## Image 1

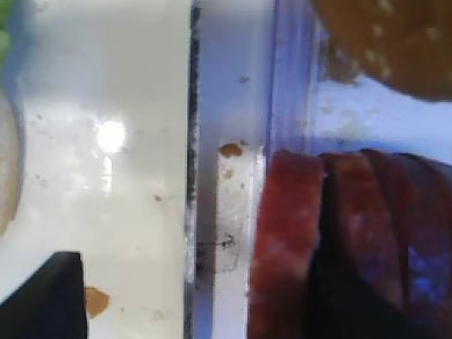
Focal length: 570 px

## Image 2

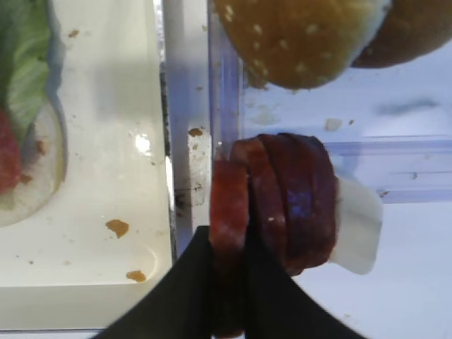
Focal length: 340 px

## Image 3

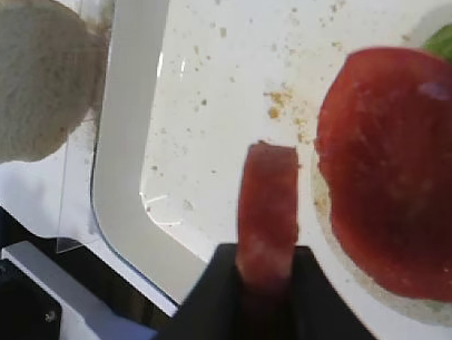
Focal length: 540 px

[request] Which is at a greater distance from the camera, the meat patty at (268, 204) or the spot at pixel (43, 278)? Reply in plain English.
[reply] The spot at pixel (43, 278), it's more distant.
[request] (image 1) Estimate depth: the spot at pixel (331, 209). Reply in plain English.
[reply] About 12.5 cm.
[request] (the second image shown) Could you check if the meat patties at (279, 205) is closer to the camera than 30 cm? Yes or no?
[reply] Yes
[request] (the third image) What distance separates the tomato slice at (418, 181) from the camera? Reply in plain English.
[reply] About 15.3 cm from the camera.
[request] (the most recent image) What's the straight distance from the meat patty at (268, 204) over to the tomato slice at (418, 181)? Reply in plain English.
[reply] About 7.5 cm apart.
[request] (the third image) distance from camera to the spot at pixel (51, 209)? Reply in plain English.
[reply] Maybe 37.0 cm.
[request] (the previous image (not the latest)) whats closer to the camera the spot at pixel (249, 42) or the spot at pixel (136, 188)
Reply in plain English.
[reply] Looks like the spot at pixel (249, 42).
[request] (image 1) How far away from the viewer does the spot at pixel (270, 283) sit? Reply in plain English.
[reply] That's 11.5 cm.
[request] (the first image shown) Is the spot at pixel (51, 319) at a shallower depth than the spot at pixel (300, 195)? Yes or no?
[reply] Yes
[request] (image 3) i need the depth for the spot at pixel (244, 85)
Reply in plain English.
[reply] Around 23.4 cm.
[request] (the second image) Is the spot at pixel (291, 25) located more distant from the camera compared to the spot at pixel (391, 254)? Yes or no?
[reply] No
